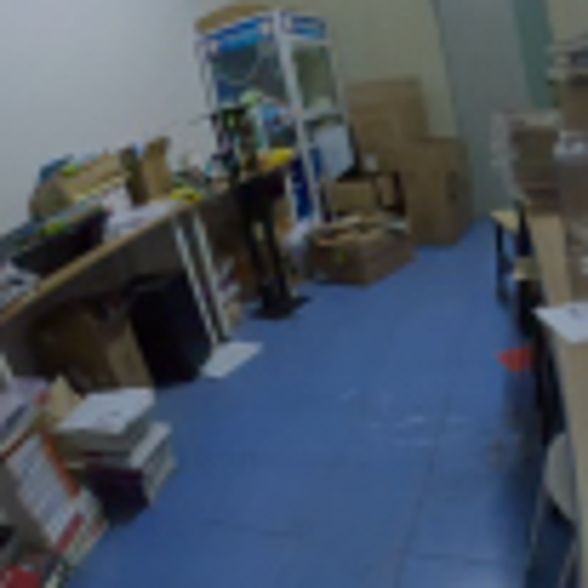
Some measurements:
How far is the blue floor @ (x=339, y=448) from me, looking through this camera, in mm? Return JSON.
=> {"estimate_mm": 1546}
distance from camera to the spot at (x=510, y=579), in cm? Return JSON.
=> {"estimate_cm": 93.6}
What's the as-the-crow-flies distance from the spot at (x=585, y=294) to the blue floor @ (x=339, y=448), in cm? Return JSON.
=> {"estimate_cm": 109.9}
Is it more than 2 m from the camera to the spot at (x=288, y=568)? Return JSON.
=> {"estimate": false}
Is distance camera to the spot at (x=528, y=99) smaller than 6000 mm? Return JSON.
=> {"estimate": true}
